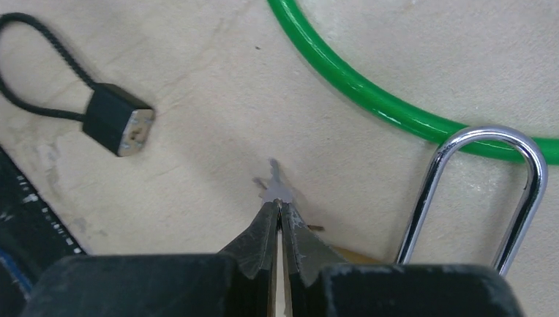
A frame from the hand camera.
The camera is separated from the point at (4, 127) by 0.232 m.
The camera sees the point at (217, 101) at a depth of 0.180 m.
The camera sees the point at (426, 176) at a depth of 0.143 m.
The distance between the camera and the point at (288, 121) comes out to 0.170 m.
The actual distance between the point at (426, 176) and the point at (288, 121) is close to 0.073 m.
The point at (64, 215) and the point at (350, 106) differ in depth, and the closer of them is the point at (350, 106).
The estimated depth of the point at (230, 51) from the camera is 0.173 m.
